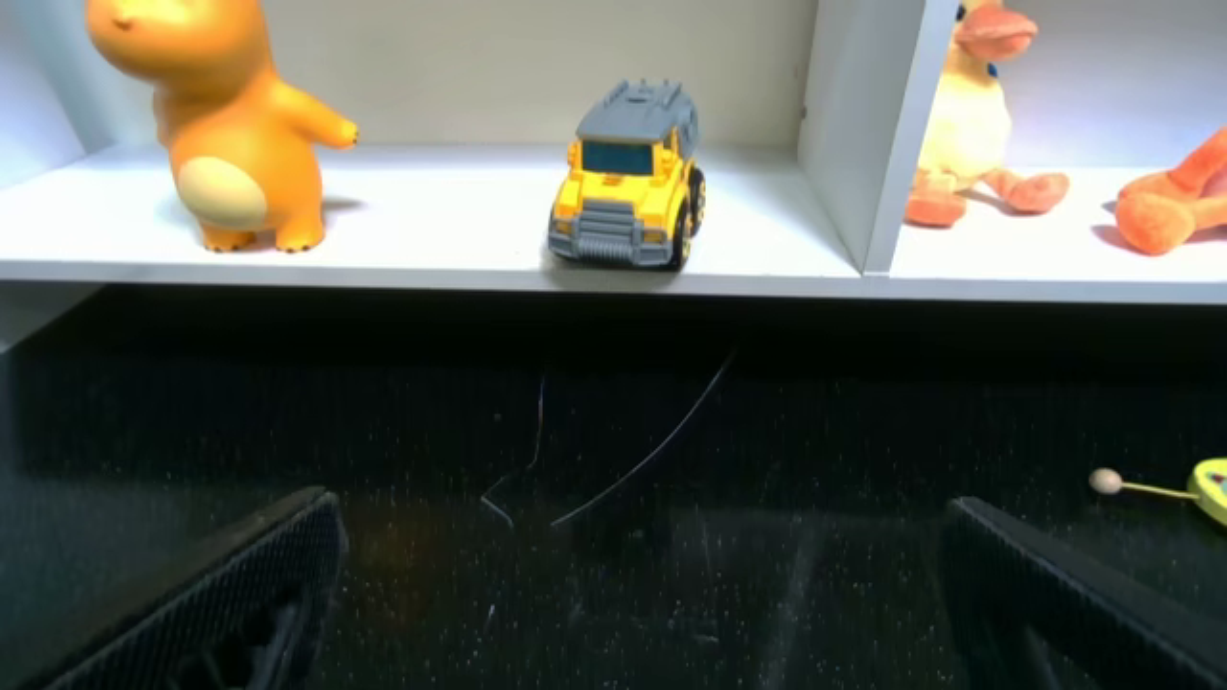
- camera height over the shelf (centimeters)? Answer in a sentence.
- The camera is at 14.4 centimetres.
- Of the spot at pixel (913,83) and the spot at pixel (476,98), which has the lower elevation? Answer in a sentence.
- It's the spot at pixel (476,98).
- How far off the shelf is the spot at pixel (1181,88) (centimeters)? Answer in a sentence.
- It's 4.5 centimetres up.
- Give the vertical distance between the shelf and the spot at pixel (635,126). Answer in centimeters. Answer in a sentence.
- It's 6.6 centimetres up.
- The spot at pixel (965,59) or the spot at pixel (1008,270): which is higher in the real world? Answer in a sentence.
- The spot at pixel (965,59) is higher.
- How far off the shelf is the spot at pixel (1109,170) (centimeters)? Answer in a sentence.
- It's 0.0 centimetres up.
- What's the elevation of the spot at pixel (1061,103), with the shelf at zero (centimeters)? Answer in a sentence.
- Its height is 3.7 centimetres.
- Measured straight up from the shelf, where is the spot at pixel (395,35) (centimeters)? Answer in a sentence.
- It's 7.4 centimetres up.
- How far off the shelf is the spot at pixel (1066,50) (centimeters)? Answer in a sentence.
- Its height is 6.8 centimetres.
